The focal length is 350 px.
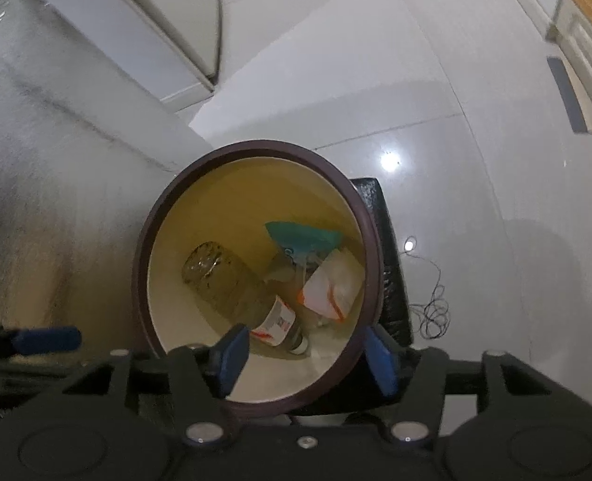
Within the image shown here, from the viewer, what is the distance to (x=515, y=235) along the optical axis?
2.205 ft

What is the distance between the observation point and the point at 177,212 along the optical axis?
1.168ft

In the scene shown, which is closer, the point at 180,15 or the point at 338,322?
the point at 338,322

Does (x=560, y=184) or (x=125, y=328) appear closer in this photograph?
(x=125, y=328)

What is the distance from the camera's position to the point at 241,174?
35.3cm

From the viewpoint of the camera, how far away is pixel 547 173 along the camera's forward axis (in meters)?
0.67

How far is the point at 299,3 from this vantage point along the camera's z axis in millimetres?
1014

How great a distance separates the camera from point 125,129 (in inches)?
17.39

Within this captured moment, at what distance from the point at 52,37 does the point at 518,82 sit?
39.74 inches

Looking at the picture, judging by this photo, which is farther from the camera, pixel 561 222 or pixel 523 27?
pixel 523 27

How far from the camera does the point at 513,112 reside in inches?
28.29

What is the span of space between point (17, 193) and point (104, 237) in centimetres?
13.2

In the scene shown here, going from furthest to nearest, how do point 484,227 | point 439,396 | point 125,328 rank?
1. point 484,227
2. point 125,328
3. point 439,396

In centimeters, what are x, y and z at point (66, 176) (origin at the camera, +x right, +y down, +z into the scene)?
(-26.2, -7.3, 33.2)

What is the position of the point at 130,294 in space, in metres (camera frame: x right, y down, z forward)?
(-0.212, 0.068, 0.408)

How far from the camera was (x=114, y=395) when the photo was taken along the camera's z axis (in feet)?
0.21

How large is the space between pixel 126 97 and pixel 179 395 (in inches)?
20.40

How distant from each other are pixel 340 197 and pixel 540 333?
62.5cm

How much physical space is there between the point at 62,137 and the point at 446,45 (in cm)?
94.8

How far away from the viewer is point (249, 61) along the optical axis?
101.9 centimetres

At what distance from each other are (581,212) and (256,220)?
0.74 meters

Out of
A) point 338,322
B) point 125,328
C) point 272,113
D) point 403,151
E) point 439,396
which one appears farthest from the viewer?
point 272,113

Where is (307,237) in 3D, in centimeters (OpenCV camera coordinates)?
(1.6, -0.4, 47.7)
